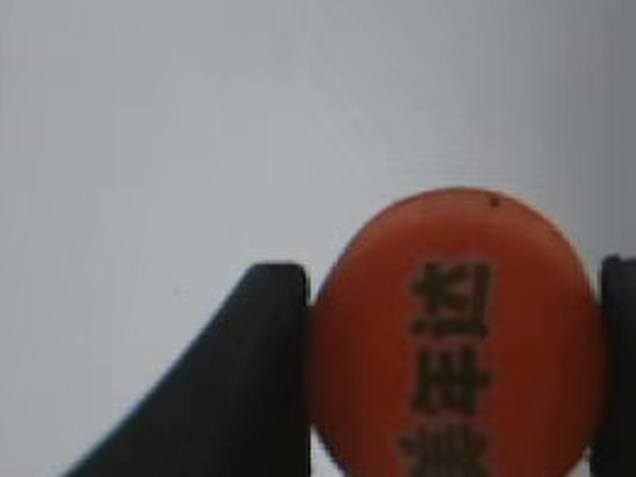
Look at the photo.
- I want to know how far the point at [554, 199] is from the camera. (in millimeters) Reply in plain English.
- The image puts the point at [554, 199] at a depth of 312 mm.
- Which lies at a shorter distance from the camera: the point at [221, 448] or the point at [343, 196]? Reply in plain English.
- Of the point at [221, 448] and the point at [343, 196], the camera is closer to the point at [221, 448].
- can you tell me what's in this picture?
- an orange-red cap with dark chinese characters on it sits between black gripper fingers, with a plain pale grey surface behind.
- The orange cap at pixel [458, 351]: less than 200 mm from camera?
- Yes.
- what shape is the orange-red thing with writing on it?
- round, like a disc
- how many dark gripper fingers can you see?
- two
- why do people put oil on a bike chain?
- it cuts down friction and helps keep the chain from rusting.
